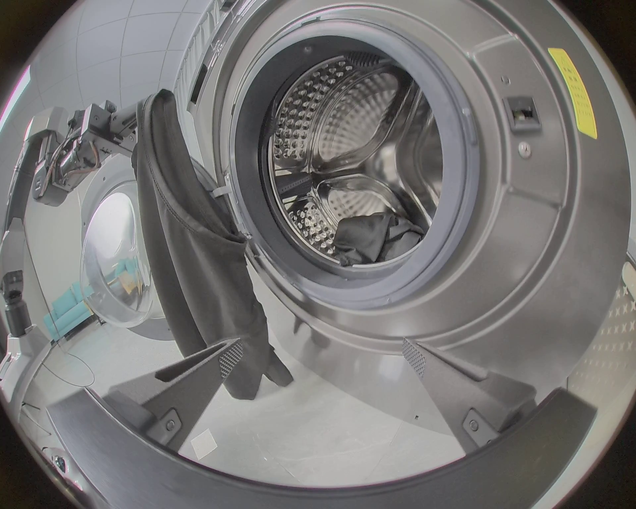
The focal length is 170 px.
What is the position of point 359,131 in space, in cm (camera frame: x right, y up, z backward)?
(10.2, 30.8, -37.4)

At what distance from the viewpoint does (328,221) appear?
55.3 cm

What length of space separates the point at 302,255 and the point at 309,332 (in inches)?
5.86

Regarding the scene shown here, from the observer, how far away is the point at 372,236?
0.288 m

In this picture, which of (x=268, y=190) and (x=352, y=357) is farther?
(x=268, y=190)

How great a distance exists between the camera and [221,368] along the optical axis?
0.238 feet

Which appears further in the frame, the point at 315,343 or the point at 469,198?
the point at 315,343

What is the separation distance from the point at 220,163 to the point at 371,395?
0.554 metres

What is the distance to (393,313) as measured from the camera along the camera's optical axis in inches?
6.49

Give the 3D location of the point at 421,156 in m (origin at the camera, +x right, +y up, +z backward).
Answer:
(0.220, 0.208, -0.307)

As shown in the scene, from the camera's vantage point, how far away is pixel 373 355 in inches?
8.33

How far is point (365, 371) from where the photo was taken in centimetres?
24.7

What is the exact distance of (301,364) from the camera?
0.480 m

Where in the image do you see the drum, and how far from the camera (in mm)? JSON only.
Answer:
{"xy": [357, 119], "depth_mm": 366}

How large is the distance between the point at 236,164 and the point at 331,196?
0.329m

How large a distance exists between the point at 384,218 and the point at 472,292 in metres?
0.209

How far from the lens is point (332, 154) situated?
456 mm

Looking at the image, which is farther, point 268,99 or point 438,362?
point 268,99
